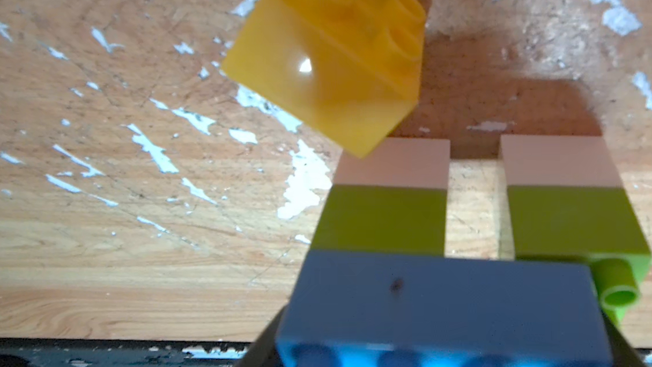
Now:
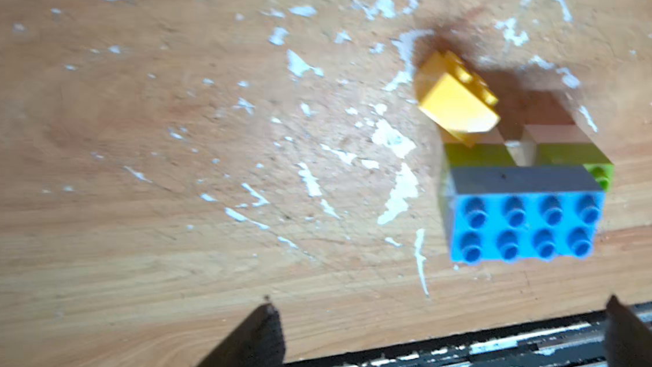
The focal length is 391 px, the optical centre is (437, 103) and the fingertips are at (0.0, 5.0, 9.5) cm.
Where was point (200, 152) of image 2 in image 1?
out of view
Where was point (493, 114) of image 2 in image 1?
[402, 102]
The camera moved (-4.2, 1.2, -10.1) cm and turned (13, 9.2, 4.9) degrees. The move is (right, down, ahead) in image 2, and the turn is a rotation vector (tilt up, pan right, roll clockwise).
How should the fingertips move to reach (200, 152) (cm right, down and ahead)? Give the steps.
In image 1: out of view, so can't triangulate
Depth ≈ 18.9 cm
Right of the camera ≈ -11.5 cm
Down from the camera ≈ 2.2 cm
Offset = (right, down, depth) − fingertips = (-11.5, 2.2, 18.9) − (0.0, 5.0, 9.5) = (-11.5, -2.8, 9.4) cm
Between the fingers? no
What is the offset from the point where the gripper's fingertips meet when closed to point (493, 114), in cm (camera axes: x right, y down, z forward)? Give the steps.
In image 1: (402, 102)
Lens distortion: small
Without the rotation = (402, 102) rotated by (-13, -9.2, -4.9) degrees = (339, 200)
Shift in x = 339 − 493 = -154 px
Pixels from centre = 339 − 437 = -98 px
Depth = (focal length × move right − pixels from centre × move ahead) / shift = (391 × (-4.2) − (-98) × (-10.1)) / (-154) = (-1642.2 − 989.8) / (-154) = -2632 / (-154) = 17.1 cm
Right of the camera = (x − centre x) × depth / focal length = (493 − 437) × 17.1 / 391 = 2.4 cm
Down from the camera = (y − centre y) × depth / focal length = (114 − 103) × 17.1 / 391 = 0.5 cm
Offset = (right, down, depth) − fingertips = (2.4, 0.5, 17.1) − (0.0, 5.0, 9.5) = (2.4, -4.5, 7.6) cm
Between the fingers? no
